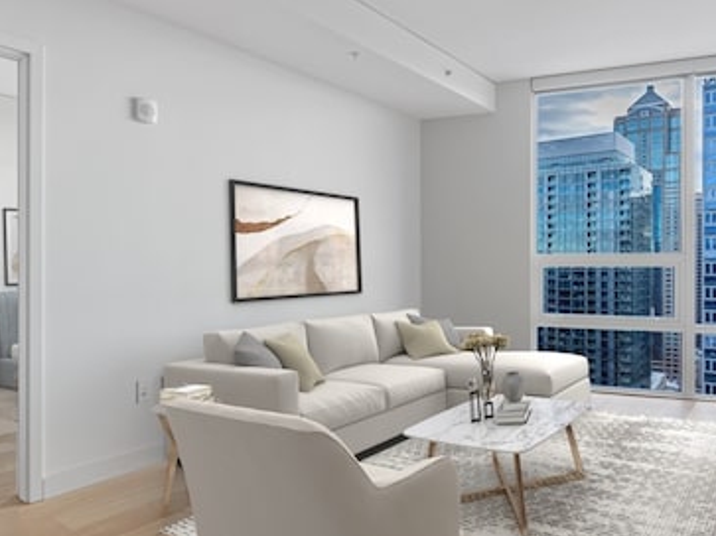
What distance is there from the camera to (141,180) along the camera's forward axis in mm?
3837

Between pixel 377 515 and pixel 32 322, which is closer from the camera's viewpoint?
pixel 377 515

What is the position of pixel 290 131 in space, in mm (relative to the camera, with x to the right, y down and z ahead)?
(-513, -1029, 5136)

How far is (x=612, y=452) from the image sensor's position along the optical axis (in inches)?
165

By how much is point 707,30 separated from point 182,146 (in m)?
3.83

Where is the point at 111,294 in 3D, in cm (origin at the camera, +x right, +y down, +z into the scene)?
(-135, 15, 365)

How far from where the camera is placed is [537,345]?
6.54 metres

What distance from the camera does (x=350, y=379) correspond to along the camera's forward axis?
4383mm

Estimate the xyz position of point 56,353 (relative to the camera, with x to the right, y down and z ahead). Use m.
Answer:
(-1.52, 0.43, 3.34)

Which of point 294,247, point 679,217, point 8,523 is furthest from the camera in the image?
point 679,217

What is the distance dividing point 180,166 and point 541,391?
2.67 meters

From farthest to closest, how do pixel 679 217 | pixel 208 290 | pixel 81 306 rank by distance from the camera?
1. pixel 679 217
2. pixel 208 290
3. pixel 81 306

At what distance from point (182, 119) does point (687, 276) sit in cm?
437

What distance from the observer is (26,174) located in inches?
126

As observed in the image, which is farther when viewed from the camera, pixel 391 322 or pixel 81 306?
pixel 391 322

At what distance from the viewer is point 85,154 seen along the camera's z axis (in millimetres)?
3511

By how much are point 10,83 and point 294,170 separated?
2948 millimetres

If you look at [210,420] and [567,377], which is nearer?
[210,420]

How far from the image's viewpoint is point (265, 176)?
4.86 metres

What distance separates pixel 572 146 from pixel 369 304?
2.39 metres

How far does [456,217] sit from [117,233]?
3.91 metres

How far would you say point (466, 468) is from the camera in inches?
152

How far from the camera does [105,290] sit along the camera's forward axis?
11.9ft
